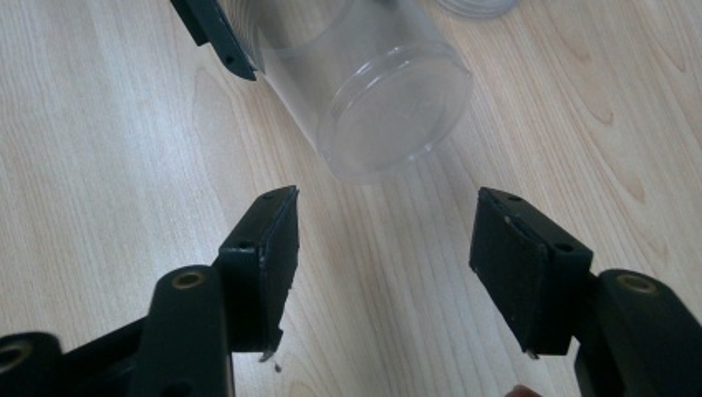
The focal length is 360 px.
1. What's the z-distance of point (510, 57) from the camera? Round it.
Looks like 22 cm.
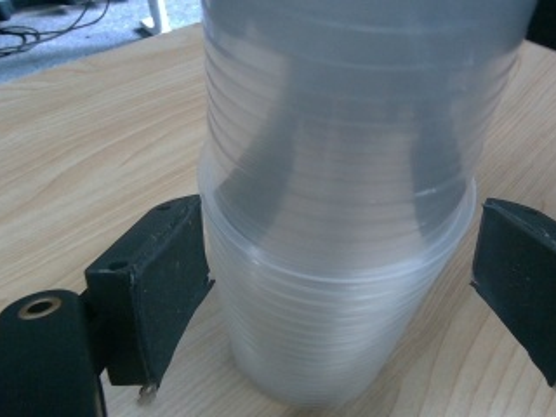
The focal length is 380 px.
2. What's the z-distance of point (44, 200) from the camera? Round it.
Looks like 22 cm.
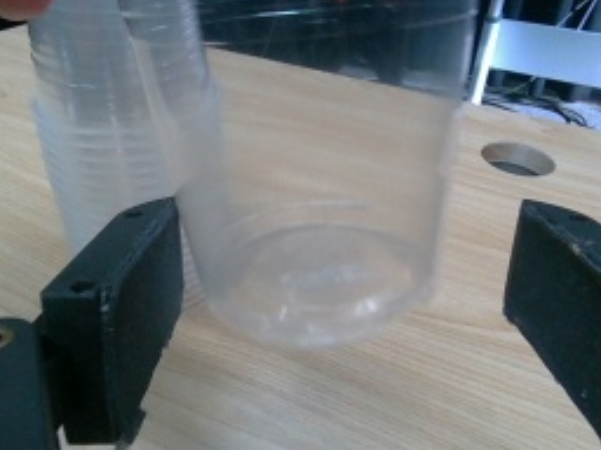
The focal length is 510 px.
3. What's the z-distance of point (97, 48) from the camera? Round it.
Looks like 16 cm.
